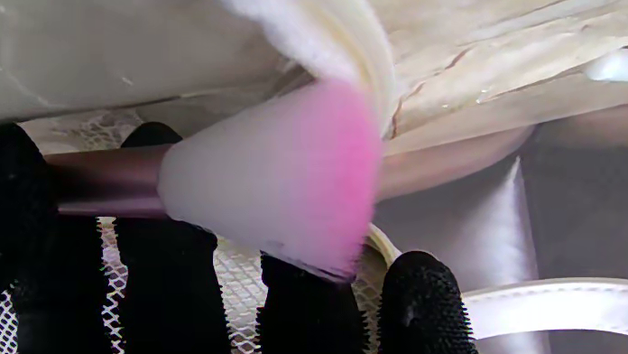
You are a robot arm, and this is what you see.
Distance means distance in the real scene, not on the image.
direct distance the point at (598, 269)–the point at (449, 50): 33.0 cm
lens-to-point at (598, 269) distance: 40.1 cm
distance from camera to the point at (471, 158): 44.9 cm
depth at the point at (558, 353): 39.2 cm
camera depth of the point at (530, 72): 17.8 cm
